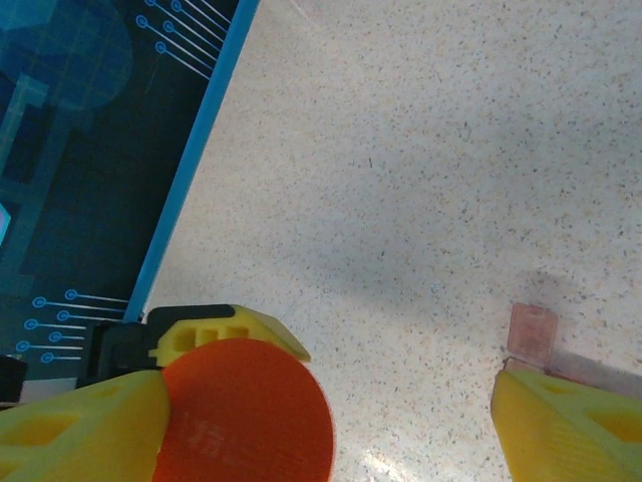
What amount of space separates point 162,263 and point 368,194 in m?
0.396

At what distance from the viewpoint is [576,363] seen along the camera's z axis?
10.47 inches

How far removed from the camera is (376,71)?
44.7 centimetres

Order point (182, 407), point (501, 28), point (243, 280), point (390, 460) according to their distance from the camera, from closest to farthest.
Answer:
point (182, 407) < point (390, 460) < point (501, 28) < point (243, 280)

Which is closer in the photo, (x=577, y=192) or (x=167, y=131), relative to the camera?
(x=577, y=192)

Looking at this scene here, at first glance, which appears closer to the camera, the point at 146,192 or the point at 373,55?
the point at 373,55

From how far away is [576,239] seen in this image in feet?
0.931

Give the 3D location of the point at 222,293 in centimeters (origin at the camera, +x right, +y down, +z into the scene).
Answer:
(-13.4, 6.5, 52.5)

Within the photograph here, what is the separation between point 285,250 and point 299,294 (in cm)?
6.1

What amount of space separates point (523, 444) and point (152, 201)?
0.708 meters

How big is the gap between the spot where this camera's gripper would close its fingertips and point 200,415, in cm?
3.2

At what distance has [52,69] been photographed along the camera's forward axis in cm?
54.3

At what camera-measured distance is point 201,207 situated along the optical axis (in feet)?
1.996

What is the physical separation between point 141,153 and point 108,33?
179mm

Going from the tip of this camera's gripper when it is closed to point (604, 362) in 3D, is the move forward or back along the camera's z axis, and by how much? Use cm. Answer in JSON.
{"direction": "forward", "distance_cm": 16.4}

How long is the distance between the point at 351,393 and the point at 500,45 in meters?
0.350

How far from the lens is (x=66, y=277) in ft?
2.029

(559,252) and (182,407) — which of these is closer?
(182,407)

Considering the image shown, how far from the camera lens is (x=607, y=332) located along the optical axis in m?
0.259

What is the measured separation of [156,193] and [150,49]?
23.3 centimetres

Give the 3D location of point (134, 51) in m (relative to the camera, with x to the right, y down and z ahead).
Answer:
(-0.295, -0.304, 0.613)

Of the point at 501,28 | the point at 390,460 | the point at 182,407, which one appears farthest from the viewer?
the point at 501,28

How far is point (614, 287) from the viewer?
0.263 m

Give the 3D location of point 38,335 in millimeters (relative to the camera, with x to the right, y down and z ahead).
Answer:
(-446, 143, 610)

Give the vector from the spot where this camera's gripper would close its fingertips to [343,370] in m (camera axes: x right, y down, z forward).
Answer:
(0.019, 0.086, 0.286)

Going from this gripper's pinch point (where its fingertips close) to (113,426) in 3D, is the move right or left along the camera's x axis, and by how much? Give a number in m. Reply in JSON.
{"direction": "left", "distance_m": 0.040}

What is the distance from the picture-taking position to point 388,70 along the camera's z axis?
436 mm
